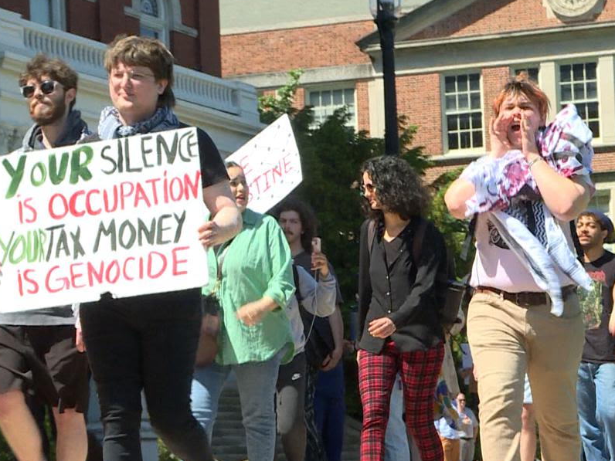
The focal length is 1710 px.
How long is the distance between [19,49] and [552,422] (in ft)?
56.9

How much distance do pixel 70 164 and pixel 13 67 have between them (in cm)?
1722

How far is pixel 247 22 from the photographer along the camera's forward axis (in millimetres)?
64547

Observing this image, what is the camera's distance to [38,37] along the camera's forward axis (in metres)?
25.3

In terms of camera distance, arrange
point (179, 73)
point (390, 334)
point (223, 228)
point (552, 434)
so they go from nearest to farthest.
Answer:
point (223, 228) → point (552, 434) → point (390, 334) → point (179, 73)

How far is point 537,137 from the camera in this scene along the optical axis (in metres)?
7.67

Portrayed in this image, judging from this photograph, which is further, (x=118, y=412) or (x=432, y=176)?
(x=432, y=176)

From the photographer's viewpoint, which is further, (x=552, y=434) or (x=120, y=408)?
(x=552, y=434)

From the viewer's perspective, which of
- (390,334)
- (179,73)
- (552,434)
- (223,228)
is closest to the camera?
(223,228)

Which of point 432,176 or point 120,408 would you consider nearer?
point 120,408

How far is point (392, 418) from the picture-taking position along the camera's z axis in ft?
32.5

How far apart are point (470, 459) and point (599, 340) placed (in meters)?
11.4

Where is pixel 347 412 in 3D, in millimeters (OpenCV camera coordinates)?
(645, 2957, 27760)

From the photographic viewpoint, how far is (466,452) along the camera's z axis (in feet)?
73.6

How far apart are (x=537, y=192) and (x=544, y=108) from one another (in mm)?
418

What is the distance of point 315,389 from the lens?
11657mm

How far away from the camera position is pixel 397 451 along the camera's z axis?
10.0 m

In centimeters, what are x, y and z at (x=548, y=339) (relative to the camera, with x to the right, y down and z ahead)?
(108, 49, 765)

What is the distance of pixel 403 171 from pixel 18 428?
2.87 meters

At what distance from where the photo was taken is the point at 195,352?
675cm

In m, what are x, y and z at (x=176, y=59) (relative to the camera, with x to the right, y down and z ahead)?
(-2.66, -3.47, 34.75)

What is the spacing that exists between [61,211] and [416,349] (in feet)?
10.8

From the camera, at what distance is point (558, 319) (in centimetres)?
767
